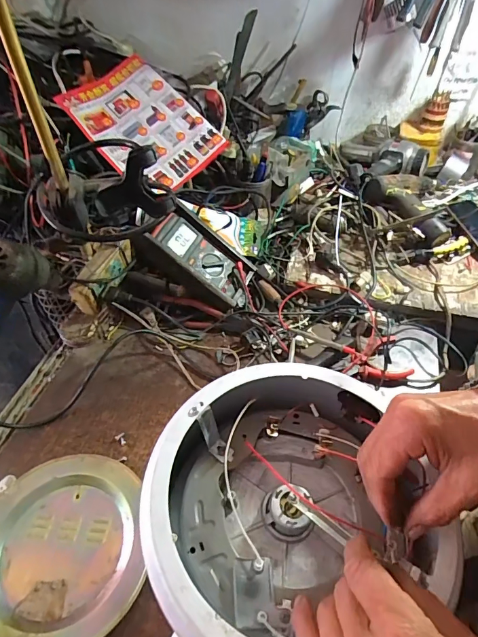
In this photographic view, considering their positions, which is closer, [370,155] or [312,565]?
[312,565]

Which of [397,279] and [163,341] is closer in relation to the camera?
[163,341]

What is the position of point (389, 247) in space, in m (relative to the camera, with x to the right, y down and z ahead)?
(0.296, -0.140, 0.777)

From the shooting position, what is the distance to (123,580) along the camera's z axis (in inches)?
16.69

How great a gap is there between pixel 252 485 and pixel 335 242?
519mm

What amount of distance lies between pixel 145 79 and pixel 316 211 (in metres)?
0.437

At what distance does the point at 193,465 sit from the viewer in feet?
1.239

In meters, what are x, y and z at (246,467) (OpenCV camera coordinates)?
(0.007, 0.150, 0.397)

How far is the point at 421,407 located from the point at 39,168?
514mm

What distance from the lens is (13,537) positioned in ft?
1.486

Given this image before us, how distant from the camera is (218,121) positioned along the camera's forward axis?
93.8 cm

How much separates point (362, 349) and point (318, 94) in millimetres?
687

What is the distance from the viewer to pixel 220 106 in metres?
0.884

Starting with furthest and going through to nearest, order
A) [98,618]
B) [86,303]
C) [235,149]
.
[235,149] > [86,303] > [98,618]

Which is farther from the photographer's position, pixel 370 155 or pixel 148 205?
pixel 370 155

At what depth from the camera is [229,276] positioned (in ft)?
2.290

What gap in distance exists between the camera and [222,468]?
378 millimetres

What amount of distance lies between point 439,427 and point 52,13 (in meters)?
1.259

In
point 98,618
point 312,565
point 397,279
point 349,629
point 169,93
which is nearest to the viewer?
point 349,629

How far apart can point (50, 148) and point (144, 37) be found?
2.197 feet

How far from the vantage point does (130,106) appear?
79.7 cm

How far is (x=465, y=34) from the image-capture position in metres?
0.785

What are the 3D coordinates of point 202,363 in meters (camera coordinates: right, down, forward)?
(-0.058, 0.072, 0.631)
